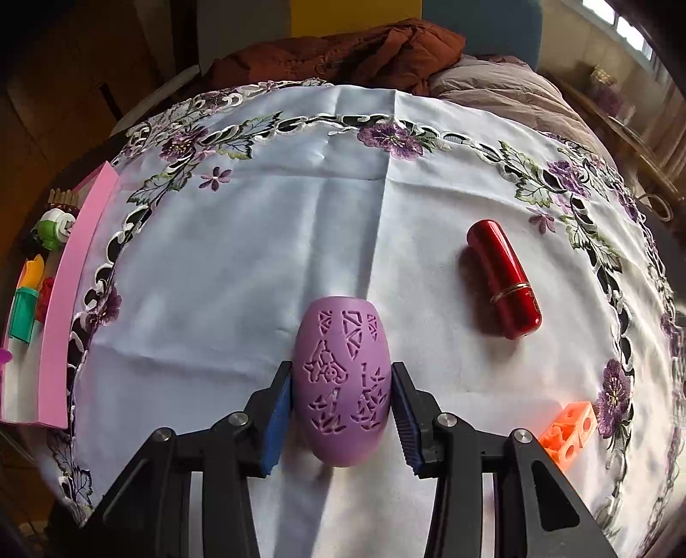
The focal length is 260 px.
Operator: how about the red lipstick-like tube at x=503, y=279, is it farther than 8 inches from the camera
Answer yes or no.
Robot: No.
Operator: i need the depth for the surface at x=499, y=102
Robot: About 11.2 inches.
Operator: camera-to-surface at x=225, y=100 minus camera-to-surface at x=454, y=215?
Robot: About 3.6 inches.
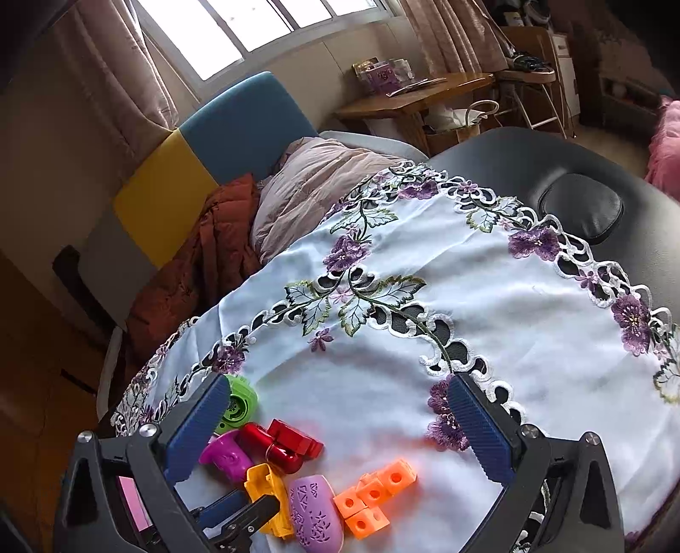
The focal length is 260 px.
Operator: how about the rust jacket at x=204, y=263, is it farther than 10 inches from the camera
Answer yes or no.
Robot: Yes.
Operator: i need the depth for the wooden desk at x=420, y=92
Robot: About 25.6 inches.
Operator: camera-to-surface at x=189, y=383 minus camera-to-surface at x=561, y=264?
Robot: About 5.5 inches.
